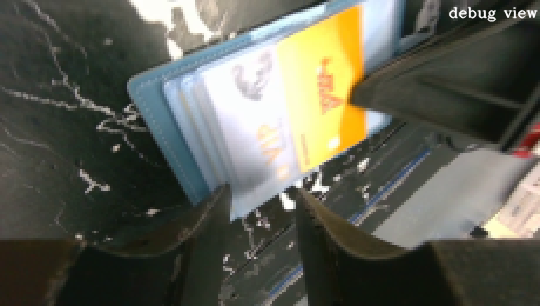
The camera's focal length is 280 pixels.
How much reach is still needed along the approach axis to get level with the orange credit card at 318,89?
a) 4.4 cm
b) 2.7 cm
a
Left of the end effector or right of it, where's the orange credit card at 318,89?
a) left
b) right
b
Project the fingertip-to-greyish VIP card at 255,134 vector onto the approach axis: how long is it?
1.9 cm
